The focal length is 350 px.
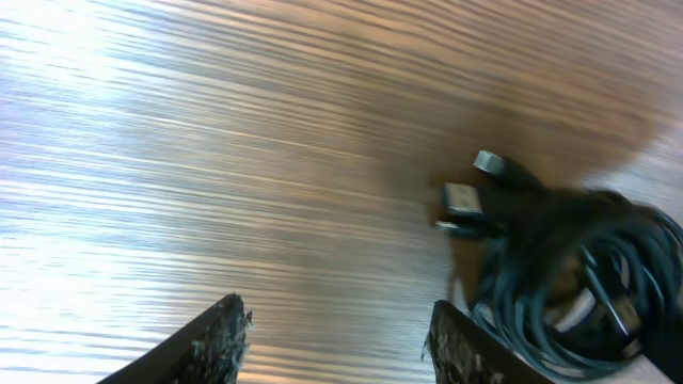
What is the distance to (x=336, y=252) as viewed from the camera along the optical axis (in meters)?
0.144

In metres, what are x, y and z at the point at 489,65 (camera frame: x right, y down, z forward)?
(0.058, -0.050, 0.135)

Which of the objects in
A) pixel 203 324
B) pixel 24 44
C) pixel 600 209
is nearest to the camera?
pixel 203 324

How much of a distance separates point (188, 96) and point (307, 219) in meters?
0.062

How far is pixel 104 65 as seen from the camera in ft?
0.366

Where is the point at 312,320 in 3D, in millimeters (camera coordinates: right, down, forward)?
(-13, 55, 150)

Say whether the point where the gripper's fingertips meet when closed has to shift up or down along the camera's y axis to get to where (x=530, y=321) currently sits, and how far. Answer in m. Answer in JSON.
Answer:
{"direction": "down", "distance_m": 0.018}

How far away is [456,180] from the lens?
145 mm

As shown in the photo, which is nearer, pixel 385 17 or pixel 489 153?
pixel 385 17

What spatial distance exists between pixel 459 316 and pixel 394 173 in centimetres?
7.0

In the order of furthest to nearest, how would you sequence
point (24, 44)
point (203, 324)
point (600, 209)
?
point (600, 209) → point (24, 44) → point (203, 324)

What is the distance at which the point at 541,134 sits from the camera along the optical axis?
147 millimetres

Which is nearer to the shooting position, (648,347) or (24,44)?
(24,44)

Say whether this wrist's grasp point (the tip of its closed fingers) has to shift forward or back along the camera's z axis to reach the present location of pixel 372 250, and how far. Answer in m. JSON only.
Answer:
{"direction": "forward", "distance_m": 0.052}

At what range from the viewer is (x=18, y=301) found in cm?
12.6

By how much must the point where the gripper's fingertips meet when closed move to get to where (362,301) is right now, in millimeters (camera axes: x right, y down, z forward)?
(10, 14, 57)

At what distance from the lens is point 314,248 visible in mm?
142

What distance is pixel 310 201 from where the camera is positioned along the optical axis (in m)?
0.136

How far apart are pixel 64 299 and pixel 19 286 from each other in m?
0.015

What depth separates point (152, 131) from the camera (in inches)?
4.70

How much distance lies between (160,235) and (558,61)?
0.171 metres

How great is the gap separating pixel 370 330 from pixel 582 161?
0.122 metres

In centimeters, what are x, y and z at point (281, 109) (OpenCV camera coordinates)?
(-2.2, -3.0, 12.5)

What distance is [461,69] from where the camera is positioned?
13.3cm

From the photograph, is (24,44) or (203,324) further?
(24,44)

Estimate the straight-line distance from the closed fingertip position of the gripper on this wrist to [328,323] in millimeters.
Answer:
62

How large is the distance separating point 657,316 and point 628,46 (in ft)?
0.377
